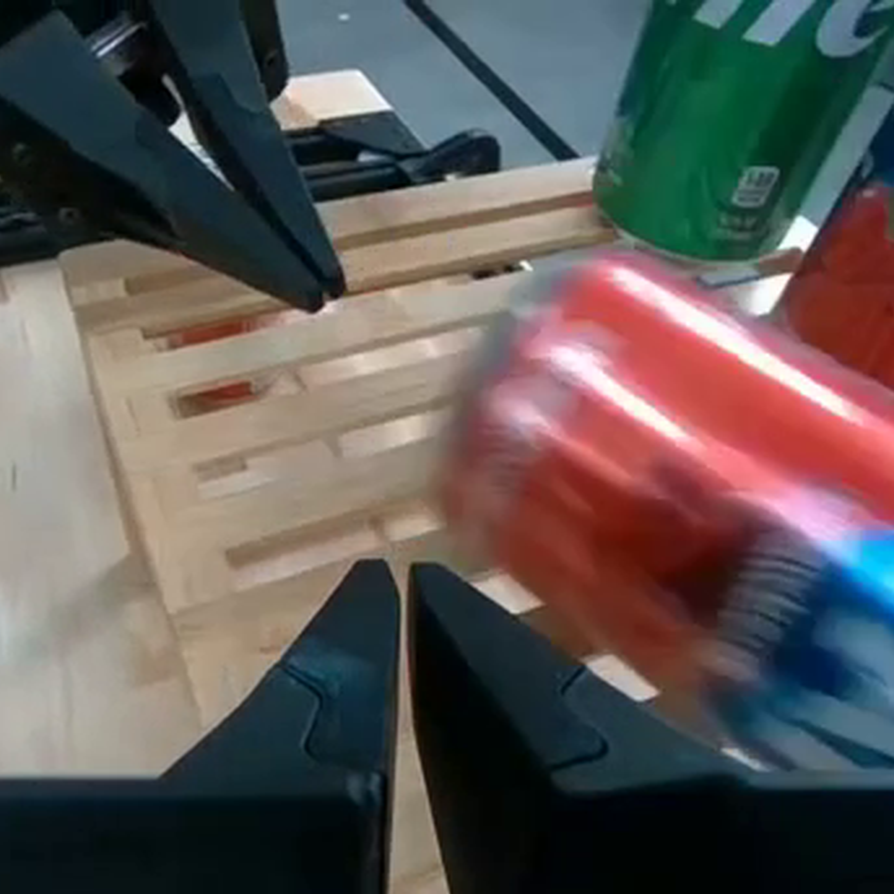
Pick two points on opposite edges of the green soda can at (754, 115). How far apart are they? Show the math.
Actual size ≈ 6.1 cm
Endpoints: (629, 72), (832, 142)
Size in pixels = √((832 − 629)² + (142 − 72)²) = 215 px
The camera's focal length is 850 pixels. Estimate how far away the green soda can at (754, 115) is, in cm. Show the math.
Distance from the camera = focal length × actual size ÷ size in pixels = 850 × 6.1 ÷ 215 = 24.1 cm
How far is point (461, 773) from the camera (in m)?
0.08
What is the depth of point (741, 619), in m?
0.13
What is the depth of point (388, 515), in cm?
20.7
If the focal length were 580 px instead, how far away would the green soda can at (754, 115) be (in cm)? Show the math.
Distance from the camera = focal length × actual size ÷ size in pixels = 580 × 6.1 ÷ 215 = 16.5 cm
